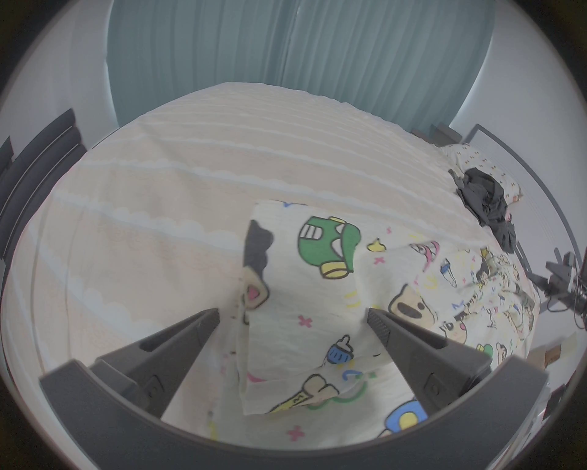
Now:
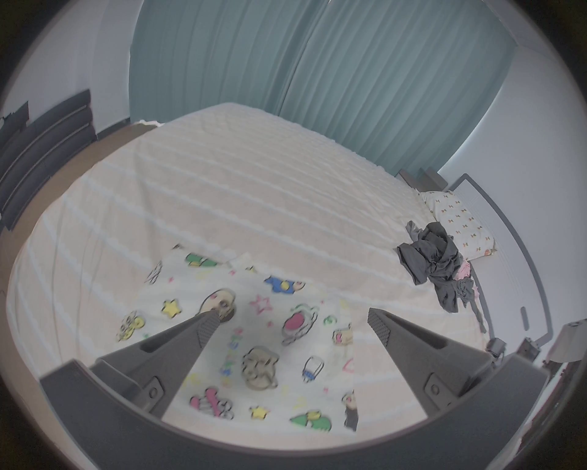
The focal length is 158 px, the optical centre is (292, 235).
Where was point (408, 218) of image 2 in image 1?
[446, 167]
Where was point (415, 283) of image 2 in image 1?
[481, 223]
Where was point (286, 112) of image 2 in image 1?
[288, 84]
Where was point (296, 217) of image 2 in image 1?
[369, 159]
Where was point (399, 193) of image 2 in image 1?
[426, 147]
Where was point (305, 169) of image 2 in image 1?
[343, 122]
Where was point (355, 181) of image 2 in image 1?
[389, 133]
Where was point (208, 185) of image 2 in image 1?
[252, 131]
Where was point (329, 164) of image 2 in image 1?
[358, 119]
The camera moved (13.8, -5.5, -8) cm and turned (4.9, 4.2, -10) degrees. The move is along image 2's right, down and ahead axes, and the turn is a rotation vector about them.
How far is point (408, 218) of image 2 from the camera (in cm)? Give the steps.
In image 1: (446, 167)
Lens distortion: too large to triangulate
Depth by eye ≈ 65.1 cm
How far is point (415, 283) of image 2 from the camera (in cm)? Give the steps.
In image 1: (481, 223)
Lens distortion: too large to triangulate
Depth by eye ≈ 39.0 cm
